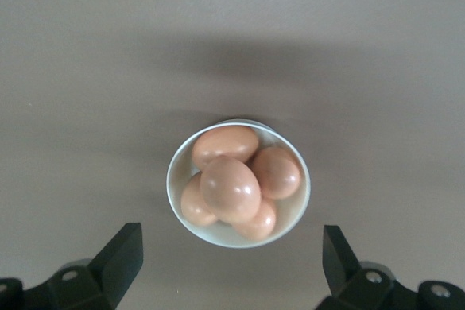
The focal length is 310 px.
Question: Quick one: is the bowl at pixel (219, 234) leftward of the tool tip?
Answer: yes

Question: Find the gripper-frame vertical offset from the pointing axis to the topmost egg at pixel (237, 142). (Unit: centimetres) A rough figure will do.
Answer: up 3 cm

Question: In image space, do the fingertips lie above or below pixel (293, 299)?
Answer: above

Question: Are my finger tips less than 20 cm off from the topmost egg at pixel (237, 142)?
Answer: yes

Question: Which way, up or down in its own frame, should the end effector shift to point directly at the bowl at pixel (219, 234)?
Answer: down

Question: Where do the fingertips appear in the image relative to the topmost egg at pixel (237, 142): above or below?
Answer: below

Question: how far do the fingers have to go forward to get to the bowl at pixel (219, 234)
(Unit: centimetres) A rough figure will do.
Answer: 11 cm

